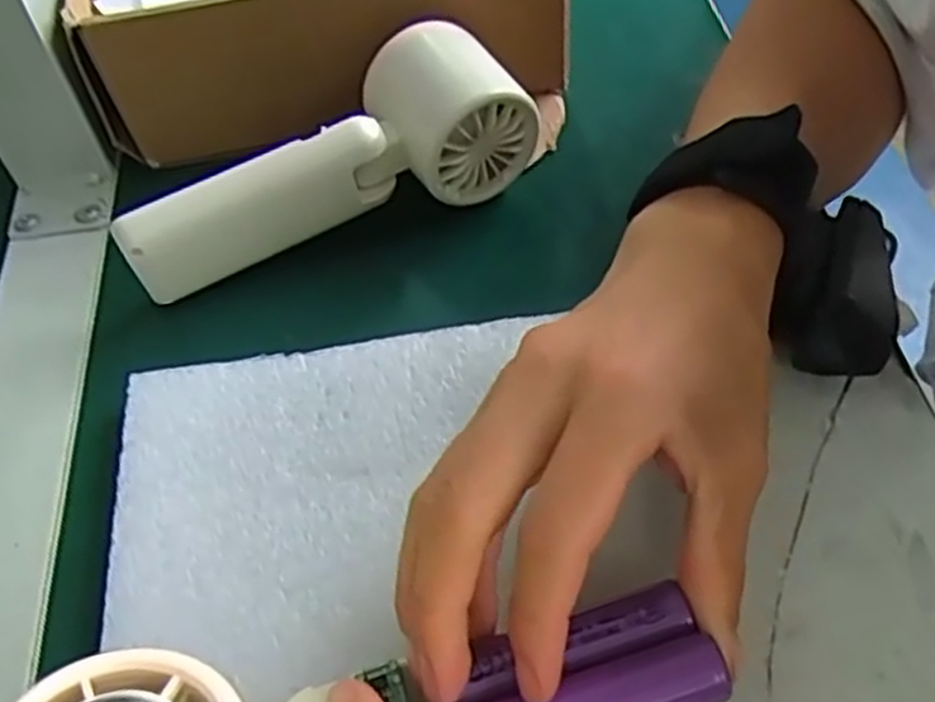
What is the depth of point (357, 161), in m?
0.320
